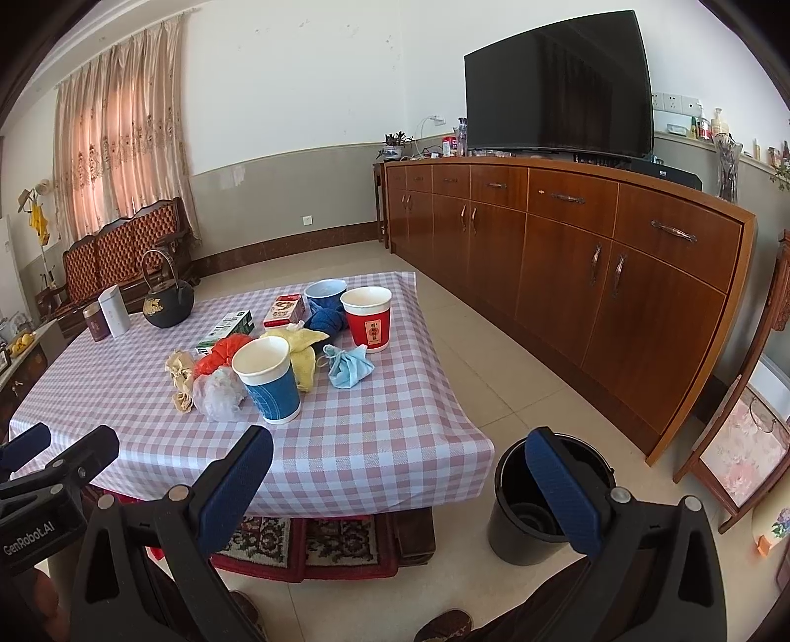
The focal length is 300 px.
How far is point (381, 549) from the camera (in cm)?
49.7
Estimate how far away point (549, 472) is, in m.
0.086
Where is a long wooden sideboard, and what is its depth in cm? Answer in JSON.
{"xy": [615, 275], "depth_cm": 70.2}
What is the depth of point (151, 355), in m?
0.488
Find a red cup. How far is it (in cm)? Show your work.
Location: (366, 306)
Opposite edges: (347, 319), (389, 319)
Size in pixels = 389 - 347 = 42 px
Actual size ≈ 5.9 cm
Depth = focal length * actual size / size in pixels = 300 * 5.9 / 42 = 42.1 cm
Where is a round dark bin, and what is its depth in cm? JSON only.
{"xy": [525, 534], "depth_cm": 39.5}
